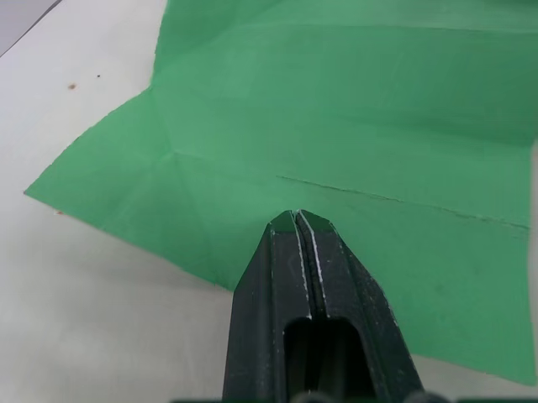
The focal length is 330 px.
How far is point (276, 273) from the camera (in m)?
0.064
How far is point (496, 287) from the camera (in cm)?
8.7
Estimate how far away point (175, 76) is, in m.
0.142
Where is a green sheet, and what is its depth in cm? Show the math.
Pixel: (417, 154)
Opposite edges: (29, 187), (529, 192)
Size in pixels = √((529 − 29)² + (192 − 187)²) = 500 px
Physical size ≈ 17.1 cm
Distance from the camera = focal length × physical size / size in pixels = 330 × 17.1 / 500 = 11.3 cm
